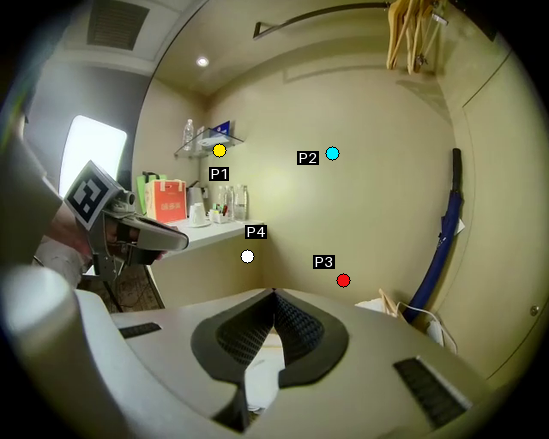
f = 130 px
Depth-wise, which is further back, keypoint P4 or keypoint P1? keypoint P1
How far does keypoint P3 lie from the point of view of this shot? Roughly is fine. 54 cm
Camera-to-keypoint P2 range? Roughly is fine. 49 cm
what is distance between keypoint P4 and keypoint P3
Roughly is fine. 49 cm
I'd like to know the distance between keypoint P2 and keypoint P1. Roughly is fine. 79 cm
